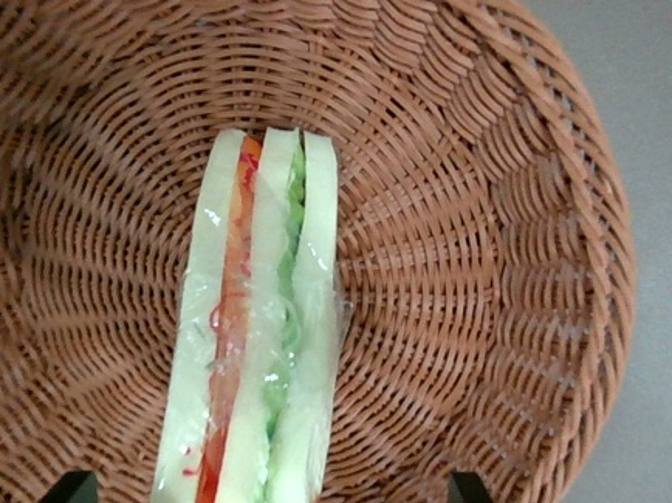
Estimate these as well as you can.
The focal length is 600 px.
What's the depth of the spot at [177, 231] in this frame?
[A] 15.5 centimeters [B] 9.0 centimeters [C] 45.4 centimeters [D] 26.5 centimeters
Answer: [D] 26.5 centimeters
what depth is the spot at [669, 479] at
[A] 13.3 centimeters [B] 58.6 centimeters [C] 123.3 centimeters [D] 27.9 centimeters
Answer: [D] 27.9 centimeters
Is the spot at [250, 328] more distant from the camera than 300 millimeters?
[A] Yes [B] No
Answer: [B] No
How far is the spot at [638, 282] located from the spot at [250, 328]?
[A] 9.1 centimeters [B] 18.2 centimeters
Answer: [B] 18.2 centimeters
